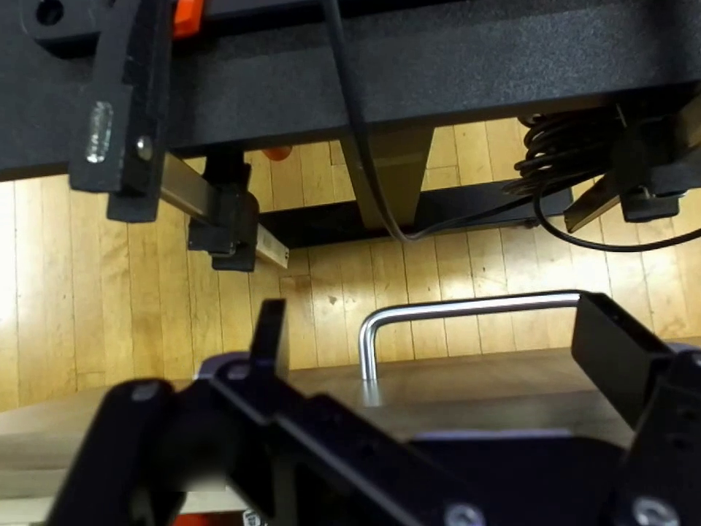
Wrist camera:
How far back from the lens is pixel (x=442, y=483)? 7.6 centimeters or so.
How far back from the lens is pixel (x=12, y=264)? 104.5 centimeters or so.
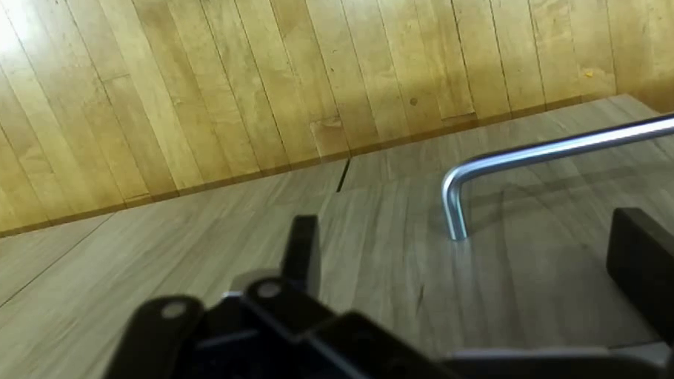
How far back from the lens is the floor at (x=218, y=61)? 97.1 centimeters or so.
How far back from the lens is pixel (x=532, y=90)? 90.4 centimeters or so.
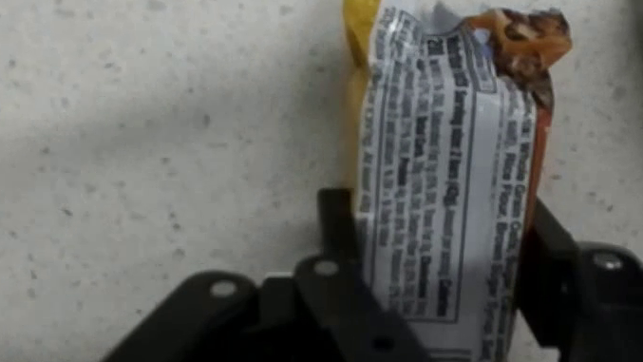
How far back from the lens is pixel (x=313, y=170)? 18.1 centimeters or so.
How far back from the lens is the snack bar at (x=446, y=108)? 13.9 centimeters or so.
